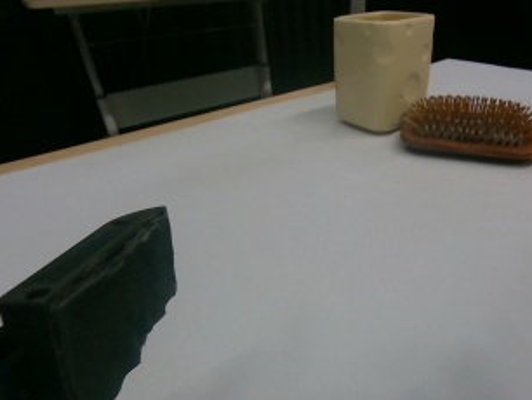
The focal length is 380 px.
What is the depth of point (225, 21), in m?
1.836
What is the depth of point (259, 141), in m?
0.407
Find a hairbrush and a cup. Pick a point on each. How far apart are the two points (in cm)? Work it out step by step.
Hairbrush: at (477, 127), depth ≈ 32.9 cm
Cup: at (381, 56), depth ≈ 36.1 cm
Gap in the image plane ≈ 10.9 cm
Depth gap = 36.1 - 32.9 = 3.2 cm
Distance = √(gap in the image plane² + depth gap²) = √(10.9² + 3.2²) = 11.4 cm
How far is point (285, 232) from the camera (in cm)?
26.3
